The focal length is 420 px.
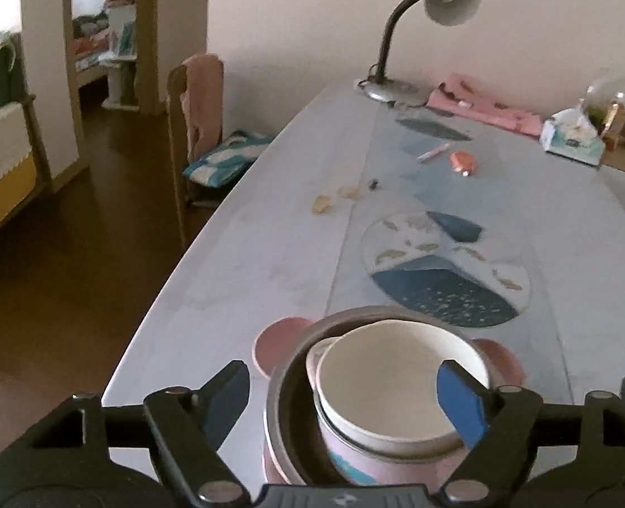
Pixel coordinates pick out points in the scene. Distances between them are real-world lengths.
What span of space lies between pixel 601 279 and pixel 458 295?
11.20 inches

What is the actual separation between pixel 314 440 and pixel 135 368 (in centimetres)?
21.3

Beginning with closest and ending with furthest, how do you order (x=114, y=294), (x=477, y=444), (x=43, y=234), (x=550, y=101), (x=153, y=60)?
(x=477, y=444), (x=550, y=101), (x=114, y=294), (x=43, y=234), (x=153, y=60)

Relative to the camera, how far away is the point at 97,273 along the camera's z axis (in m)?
1.533

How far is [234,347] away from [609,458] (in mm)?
395

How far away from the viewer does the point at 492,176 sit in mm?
791

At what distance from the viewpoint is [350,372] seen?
27.0cm

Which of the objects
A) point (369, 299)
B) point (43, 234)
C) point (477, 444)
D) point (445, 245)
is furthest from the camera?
point (43, 234)

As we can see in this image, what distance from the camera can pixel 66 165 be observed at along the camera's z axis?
79.22 inches

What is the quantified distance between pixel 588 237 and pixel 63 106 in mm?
2339

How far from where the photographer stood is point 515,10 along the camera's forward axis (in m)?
1.044

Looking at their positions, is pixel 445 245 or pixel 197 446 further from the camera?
pixel 445 245

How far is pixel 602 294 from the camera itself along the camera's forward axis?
0.530 meters

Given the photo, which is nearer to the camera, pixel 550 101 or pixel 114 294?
pixel 550 101

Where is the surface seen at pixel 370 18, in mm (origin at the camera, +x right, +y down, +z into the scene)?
(172, -752, 1180)

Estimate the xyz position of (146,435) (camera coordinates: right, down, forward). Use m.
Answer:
(-0.040, 0.043, 0.088)

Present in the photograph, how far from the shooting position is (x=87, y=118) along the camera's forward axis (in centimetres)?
278.8

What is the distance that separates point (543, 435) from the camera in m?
0.081

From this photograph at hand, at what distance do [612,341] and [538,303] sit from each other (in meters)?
0.125

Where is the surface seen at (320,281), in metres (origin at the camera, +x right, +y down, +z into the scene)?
(0.010, 0.033, 0.511)

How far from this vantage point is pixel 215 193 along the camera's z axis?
122.4 centimetres

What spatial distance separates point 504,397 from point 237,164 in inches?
46.74

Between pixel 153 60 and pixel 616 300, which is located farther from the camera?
pixel 153 60
